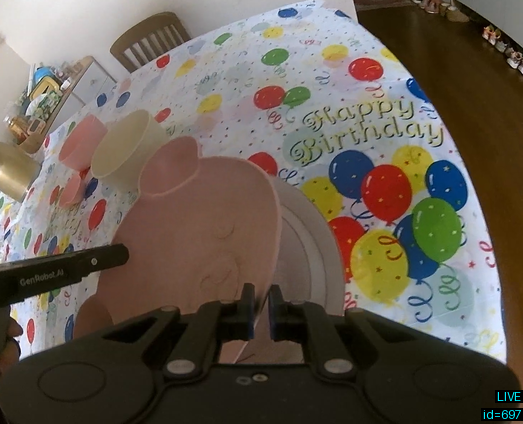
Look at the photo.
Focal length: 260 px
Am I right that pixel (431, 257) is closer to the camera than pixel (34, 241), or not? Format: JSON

{"value": true}

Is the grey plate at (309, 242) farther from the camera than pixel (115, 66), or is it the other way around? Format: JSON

{"value": "pixel (115, 66)"}

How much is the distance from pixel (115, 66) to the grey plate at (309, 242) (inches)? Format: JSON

{"value_in": 58.2}

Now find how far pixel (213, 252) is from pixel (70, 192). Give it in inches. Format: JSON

{"value_in": 14.9}

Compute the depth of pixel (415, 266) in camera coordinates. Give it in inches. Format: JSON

{"value_in": 6.8}

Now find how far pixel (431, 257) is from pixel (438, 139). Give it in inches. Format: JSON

{"value_in": 4.6}

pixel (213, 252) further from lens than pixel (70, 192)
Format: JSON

{"value": false}

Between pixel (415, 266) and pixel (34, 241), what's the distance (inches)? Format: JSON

{"value_in": 26.2}

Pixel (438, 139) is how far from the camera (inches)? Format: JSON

{"value_in": 8.2}

